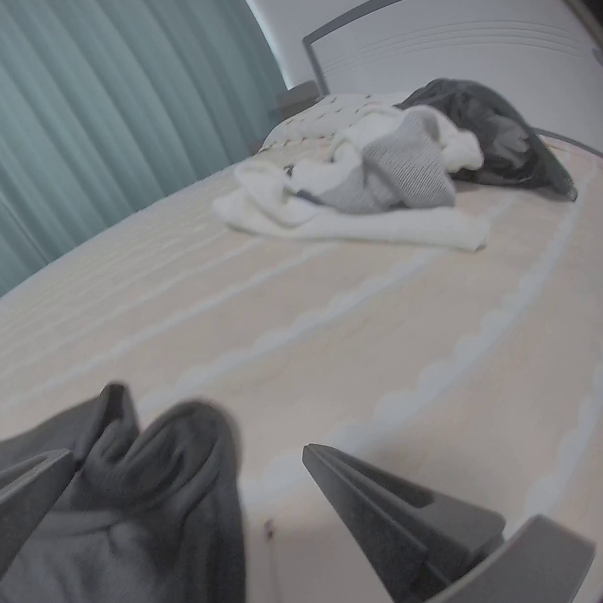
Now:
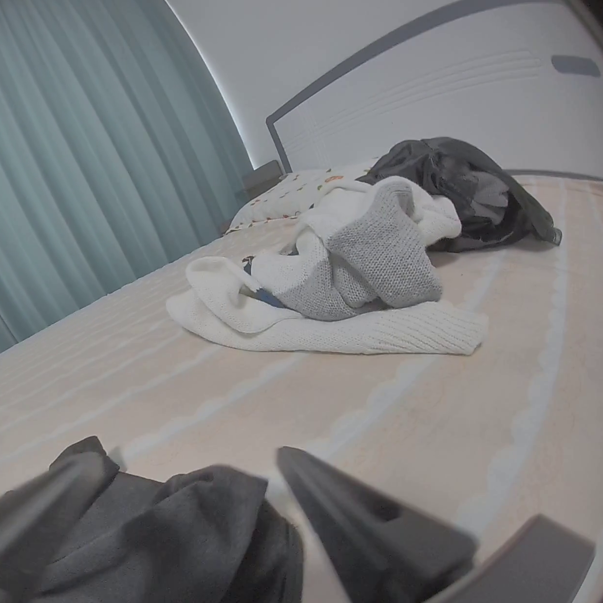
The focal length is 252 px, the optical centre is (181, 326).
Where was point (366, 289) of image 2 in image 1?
[392, 190]
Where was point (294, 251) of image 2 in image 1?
[332, 159]
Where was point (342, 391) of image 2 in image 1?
[369, 264]
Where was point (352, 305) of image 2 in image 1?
[380, 203]
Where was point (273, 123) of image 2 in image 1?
[310, 44]
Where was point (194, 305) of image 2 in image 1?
[242, 201]
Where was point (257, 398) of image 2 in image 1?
[299, 269]
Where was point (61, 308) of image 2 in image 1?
[88, 226]
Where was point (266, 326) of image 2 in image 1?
[306, 218]
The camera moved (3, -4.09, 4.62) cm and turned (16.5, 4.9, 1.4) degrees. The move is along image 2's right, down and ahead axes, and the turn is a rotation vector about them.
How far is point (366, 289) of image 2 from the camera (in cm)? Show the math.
Match in image 1: (392, 190)
Lens distortion: too large to triangulate
Estimated depth ≈ 15.7 cm
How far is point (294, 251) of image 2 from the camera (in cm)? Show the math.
Match in image 1: (332, 159)
Lens distortion: too large to triangulate
Estimated depth ≈ 25.1 cm
